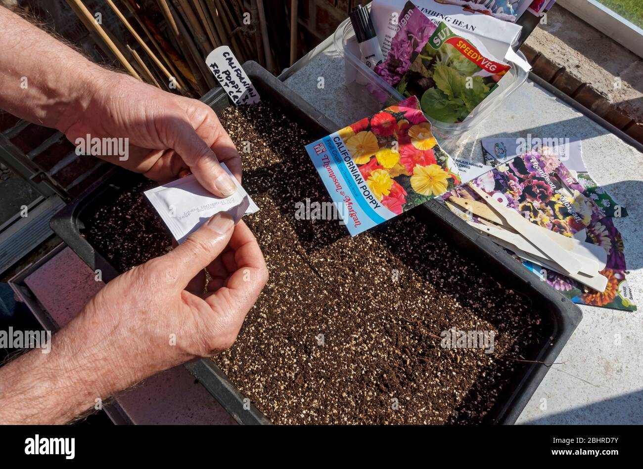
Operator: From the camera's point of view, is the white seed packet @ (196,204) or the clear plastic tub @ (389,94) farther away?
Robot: The clear plastic tub.
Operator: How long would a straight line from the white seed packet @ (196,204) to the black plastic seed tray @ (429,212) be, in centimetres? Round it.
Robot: 18 centimetres.
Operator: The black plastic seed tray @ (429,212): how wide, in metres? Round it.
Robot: 0.23 metres.
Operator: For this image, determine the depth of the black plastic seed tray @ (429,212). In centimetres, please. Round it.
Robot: 37 centimetres.
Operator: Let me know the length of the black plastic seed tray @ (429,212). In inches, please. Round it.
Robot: 15 inches.
